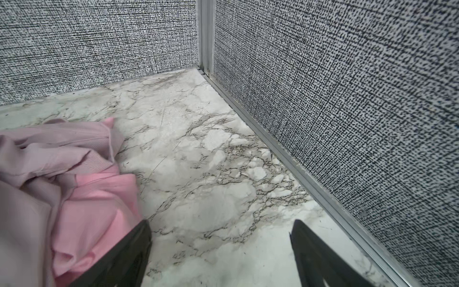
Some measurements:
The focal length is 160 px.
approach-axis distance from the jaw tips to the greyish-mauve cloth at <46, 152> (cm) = 8.4
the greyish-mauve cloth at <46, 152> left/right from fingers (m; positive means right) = -0.183
